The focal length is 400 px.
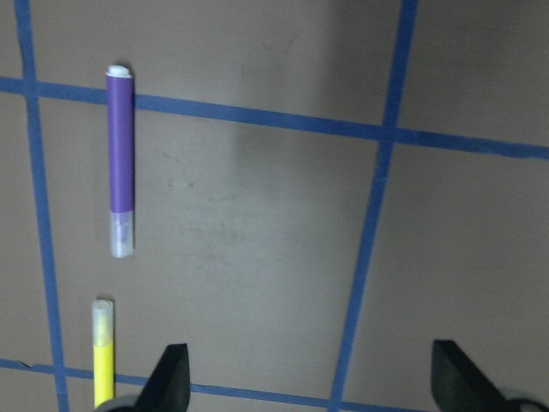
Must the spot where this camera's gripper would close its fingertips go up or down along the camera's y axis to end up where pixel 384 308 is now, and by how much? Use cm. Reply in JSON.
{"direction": "down", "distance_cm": 2.3}

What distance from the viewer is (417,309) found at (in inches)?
12.48

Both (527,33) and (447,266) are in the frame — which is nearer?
(527,33)

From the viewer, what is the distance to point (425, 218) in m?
0.290

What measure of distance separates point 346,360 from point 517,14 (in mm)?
280

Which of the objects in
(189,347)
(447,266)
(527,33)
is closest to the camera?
(527,33)

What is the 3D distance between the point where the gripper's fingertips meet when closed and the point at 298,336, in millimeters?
176

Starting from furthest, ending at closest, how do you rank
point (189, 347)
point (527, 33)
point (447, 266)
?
point (189, 347) > point (447, 266) > point (527, 33)

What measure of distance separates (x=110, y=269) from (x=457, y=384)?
10.47 inches

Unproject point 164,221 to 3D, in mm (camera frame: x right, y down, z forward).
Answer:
(-84, 11, 298)

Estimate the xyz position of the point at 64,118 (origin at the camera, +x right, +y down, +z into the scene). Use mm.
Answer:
(-146, -62, 274)

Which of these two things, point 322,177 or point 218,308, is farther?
point 218,308

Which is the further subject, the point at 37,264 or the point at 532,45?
the point at 37,264

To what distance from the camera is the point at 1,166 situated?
0.286 meters

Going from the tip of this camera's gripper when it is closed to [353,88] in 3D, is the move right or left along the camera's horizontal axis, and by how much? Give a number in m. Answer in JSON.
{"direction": "right", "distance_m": 0.038}

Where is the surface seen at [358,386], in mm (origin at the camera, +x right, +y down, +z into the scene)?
(71, 156, 346)

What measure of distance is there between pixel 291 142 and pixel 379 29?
90 millimetres

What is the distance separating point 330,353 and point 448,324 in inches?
3.86

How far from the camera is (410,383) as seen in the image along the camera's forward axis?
343mm

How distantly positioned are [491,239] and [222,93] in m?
0.221

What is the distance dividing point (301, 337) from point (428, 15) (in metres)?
0.252

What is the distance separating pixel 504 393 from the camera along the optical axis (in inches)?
13.58

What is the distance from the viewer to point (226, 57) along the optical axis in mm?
256

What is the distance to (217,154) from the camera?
0.279 metres

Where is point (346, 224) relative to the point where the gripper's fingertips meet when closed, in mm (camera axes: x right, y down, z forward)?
(39, -45, 133)

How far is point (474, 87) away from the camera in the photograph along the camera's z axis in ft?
0.845

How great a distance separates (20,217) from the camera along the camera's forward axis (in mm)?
299
